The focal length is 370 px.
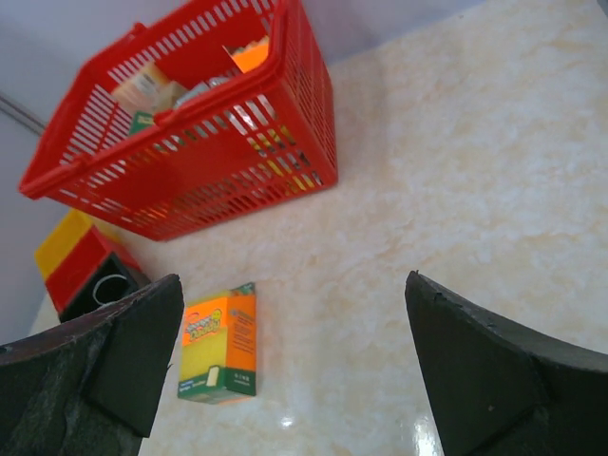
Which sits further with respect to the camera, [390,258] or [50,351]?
[390,258]

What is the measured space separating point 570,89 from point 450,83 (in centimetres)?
15.7

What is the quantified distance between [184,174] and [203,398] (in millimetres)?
293

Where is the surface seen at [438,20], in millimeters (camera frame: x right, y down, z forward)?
(236, -370, 647)

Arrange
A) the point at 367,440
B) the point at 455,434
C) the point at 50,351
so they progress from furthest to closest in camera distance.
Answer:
the point at 367,440, the point at 455,434, the point at 50,351

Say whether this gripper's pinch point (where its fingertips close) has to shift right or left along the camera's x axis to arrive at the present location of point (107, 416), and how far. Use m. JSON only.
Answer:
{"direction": "left", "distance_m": 0.044}

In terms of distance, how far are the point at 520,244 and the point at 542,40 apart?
324mm

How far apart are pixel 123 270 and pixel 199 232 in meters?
0.141

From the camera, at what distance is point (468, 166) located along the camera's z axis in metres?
0.481

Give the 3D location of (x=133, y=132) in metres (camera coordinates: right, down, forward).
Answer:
(-0.233, -0.135, 0.505)

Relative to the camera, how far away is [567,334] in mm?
345

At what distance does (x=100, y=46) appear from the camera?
0.734 meters

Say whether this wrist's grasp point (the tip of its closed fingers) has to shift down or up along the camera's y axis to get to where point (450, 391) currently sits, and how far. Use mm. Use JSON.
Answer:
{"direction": "down", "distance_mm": 26}

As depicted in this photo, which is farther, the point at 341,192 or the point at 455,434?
the point at 341,192

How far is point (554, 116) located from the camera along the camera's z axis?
0.457 meters

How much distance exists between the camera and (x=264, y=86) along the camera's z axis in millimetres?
378

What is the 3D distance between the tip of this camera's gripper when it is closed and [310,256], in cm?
38.3

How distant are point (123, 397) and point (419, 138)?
52.4 centimetres

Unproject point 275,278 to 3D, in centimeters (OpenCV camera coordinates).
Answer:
(-4.2, 6.9, 54.2)

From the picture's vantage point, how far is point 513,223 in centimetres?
41.8

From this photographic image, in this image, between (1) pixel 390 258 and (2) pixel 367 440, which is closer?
(2) pixel 367 440

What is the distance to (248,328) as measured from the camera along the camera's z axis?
19.53 inches

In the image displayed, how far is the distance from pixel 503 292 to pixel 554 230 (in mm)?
87

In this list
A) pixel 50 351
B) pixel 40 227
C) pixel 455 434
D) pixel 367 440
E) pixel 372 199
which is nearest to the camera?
pixel 50 351

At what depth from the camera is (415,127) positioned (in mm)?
553

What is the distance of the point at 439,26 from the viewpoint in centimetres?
63.9

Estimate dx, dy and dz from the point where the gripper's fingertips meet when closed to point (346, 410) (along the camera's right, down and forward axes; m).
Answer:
(0.050, 0.178, 0.258)
